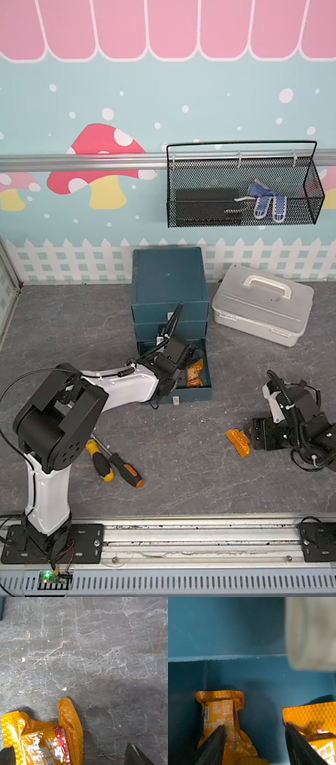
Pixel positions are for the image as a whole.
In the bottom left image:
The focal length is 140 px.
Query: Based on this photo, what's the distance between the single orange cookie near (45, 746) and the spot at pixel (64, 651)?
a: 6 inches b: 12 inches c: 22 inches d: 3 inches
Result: d: 3 inches
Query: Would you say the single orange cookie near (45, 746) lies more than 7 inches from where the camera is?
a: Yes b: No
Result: b: No
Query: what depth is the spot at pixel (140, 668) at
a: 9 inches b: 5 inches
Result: b: 5 inches
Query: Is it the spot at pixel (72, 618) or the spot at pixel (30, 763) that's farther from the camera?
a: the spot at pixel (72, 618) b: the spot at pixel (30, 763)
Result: a: the spot at pixel (72, 618)
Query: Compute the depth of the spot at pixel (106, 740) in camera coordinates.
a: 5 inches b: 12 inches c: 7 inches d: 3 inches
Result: a: 5 inches
